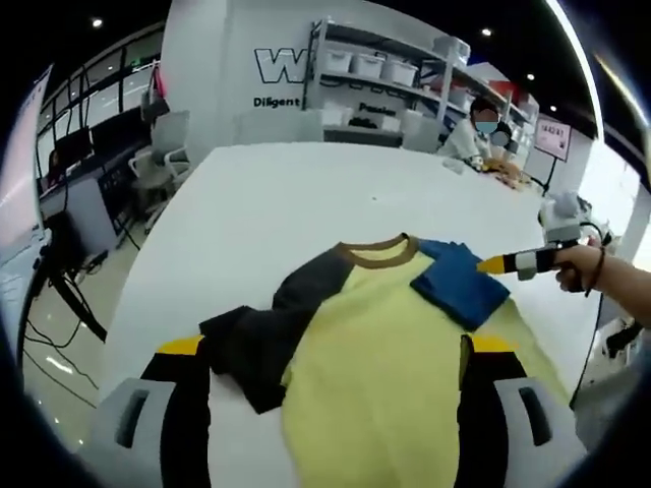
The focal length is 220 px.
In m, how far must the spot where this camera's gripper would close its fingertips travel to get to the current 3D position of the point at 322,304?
0.102

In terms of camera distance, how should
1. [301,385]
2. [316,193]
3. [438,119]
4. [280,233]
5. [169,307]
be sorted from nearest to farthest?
[301,385] < [169,307] < [280,233] < [316,193] < [438,119]

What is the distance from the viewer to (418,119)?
78.63 inches

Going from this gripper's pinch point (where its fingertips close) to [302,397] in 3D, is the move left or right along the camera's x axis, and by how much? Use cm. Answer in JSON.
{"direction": "left", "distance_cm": 2.2}

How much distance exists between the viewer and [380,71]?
65.40 inches

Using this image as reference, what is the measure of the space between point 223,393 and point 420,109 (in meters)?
3.411

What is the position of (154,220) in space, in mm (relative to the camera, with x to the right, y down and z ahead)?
(-1565, -212, 1431)

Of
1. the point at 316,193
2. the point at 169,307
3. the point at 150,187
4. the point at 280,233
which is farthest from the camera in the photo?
the point at 150,187

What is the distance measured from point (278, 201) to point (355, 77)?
1.896 metres

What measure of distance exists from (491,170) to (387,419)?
1.472 m

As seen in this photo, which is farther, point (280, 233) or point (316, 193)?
point (316, 193)

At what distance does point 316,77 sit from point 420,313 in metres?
2.021

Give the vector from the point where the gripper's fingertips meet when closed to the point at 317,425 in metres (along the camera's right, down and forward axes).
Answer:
(-0.009, 0.103, 0.011)

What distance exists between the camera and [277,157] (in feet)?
2.272

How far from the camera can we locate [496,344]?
73 mm

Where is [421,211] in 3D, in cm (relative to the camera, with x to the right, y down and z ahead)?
(21.0, -7.5, 46.8)

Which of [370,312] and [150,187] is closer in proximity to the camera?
[370,312]

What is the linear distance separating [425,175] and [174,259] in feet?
2.617

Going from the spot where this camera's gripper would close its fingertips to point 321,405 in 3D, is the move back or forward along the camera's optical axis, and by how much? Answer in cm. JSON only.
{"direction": "forward", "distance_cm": 2.6}

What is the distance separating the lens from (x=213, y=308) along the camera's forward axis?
0.221 meters

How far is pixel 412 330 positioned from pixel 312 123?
1.032 m

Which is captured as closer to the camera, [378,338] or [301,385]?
[301,385]

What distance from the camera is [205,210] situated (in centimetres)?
38.5

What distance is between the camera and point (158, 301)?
0.685 ft

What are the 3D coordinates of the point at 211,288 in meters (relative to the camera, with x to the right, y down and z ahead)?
(-0.154, 0.057, 0.244)

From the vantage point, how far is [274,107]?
2.070 m

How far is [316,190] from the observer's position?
49.2 centimetres
